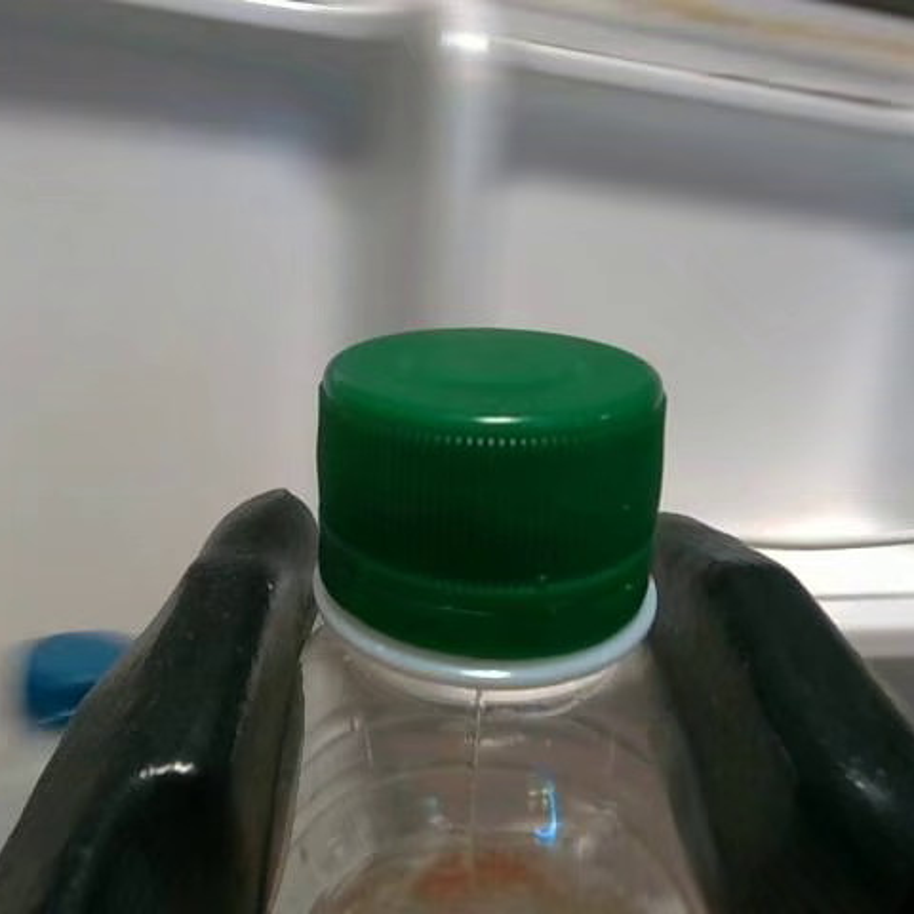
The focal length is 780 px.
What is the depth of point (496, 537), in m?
0.06
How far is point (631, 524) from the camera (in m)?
0.07
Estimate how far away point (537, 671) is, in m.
0.07
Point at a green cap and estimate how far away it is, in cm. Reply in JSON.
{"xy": [490, 457], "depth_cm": 5.9}
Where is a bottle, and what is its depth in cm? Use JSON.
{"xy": [507, 576], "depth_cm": 6.2}
